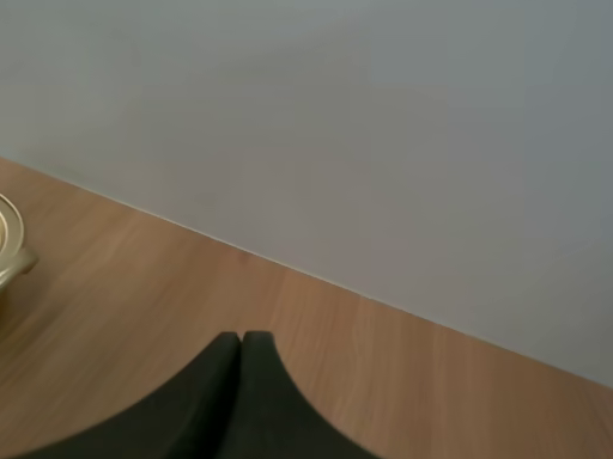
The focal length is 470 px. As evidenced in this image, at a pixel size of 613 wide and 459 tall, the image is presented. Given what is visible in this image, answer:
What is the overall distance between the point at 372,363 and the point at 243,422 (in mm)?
377

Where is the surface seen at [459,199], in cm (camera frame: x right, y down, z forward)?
(13.7, -2.7, 41.8)

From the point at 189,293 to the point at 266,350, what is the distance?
0.348 m

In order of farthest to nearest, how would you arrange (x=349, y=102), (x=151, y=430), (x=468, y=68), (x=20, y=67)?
(x=20, y=67) → (x=349, y=102) → (x=468, y=68) → (x=151, y=430)

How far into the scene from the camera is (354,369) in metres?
0.416

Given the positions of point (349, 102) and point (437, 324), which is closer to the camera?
point (349, 102)

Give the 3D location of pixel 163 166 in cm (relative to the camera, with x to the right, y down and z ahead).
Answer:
(-14.8, -6.5, 47.7)

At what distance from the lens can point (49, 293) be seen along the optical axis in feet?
1.283

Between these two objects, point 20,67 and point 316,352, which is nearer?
point 316,352

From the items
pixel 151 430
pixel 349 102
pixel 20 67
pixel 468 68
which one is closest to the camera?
pixel 151 430

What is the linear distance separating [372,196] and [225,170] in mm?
147

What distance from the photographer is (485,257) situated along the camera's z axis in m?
0.442

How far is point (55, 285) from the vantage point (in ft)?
1.312

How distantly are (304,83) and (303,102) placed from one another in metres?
0.017

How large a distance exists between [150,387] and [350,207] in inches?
9.30

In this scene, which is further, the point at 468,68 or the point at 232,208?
the point at 232,208

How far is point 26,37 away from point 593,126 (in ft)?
1.670

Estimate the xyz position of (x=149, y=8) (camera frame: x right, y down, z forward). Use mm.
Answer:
(-136, -191, 394)

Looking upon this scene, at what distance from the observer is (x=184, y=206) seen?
0.496 metres

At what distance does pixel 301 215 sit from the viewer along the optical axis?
0.467 meters

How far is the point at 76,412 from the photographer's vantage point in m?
0.318

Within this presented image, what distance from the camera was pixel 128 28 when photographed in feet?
1.336

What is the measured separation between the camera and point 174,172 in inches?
18.79
